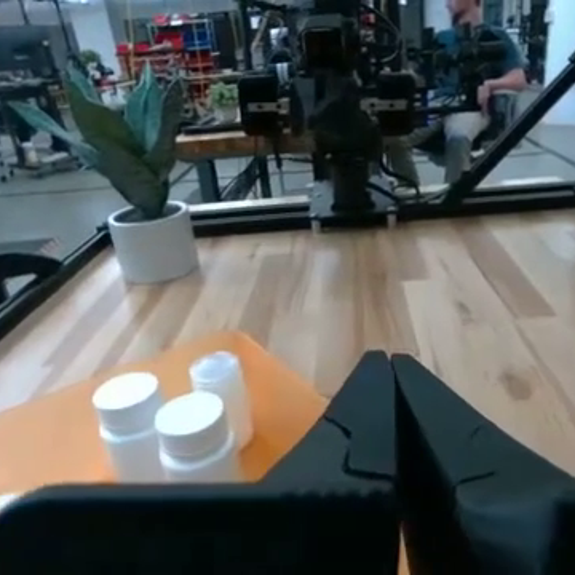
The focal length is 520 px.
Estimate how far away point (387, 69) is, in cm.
54.7
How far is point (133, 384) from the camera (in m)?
0.281
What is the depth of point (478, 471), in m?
0.061
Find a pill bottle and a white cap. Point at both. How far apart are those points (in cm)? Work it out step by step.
Pill bottle: at (192, 424), depth ≈ 24.8 cm
White cap: at (128, 400), depth ≈ 26.9 cm
Offset in the image plane ≈ 4.1 cm
Depth offset = 26.9 - 24.8 = 2.1 cm
Straight-line distance = sqrt(offset in the image plane^2 + depth offset^2) = sqrt(4.1^2 + 2.1^2) = 4.6 cm
